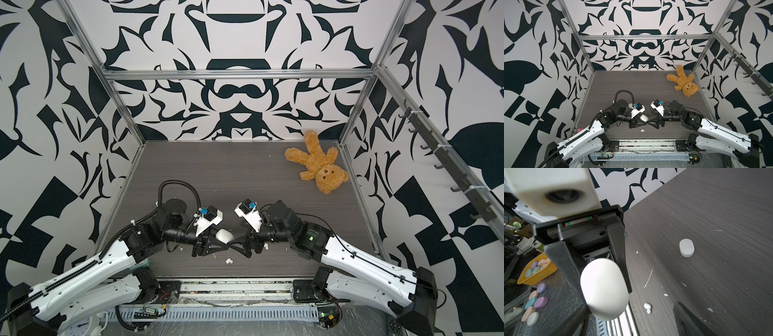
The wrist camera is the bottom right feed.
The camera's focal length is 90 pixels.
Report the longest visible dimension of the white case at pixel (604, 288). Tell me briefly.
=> About 5.8 centimeters, I think.
